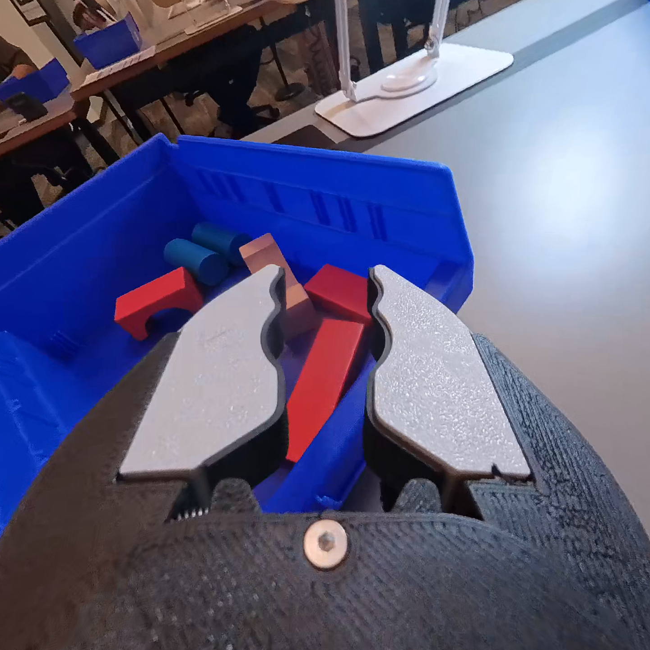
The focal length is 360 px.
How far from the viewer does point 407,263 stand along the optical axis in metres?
0.211

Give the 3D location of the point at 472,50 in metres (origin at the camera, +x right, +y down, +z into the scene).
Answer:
(0.201, -0.375, 0.461)

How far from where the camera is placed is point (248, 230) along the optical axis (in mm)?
319

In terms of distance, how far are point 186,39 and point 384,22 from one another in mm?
1067

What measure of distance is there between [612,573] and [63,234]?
0.366 m

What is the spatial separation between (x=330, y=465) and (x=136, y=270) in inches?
11.30

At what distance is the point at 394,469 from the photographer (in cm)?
7.4

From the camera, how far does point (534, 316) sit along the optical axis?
220 mm

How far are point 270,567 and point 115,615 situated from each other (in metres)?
0.018

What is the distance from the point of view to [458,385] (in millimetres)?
81

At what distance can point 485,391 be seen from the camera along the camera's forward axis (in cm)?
7.9

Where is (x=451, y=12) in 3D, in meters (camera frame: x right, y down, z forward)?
(0.712, -1.756, 1.882)

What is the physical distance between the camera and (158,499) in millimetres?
62

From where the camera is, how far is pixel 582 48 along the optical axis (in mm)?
388

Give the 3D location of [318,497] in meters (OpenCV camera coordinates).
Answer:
(-0.002, 0.064, 0.144)

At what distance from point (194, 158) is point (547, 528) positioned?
325mm

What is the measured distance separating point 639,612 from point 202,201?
1.206ft

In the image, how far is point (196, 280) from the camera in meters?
0.325
